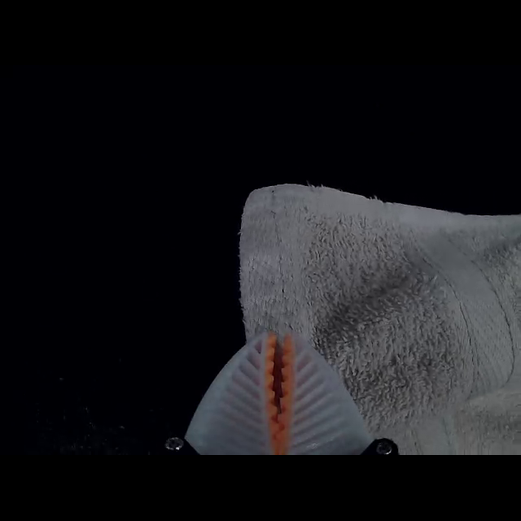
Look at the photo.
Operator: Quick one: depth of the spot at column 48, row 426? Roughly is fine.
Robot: 16 cm
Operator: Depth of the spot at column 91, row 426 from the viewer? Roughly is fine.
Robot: 17 cm
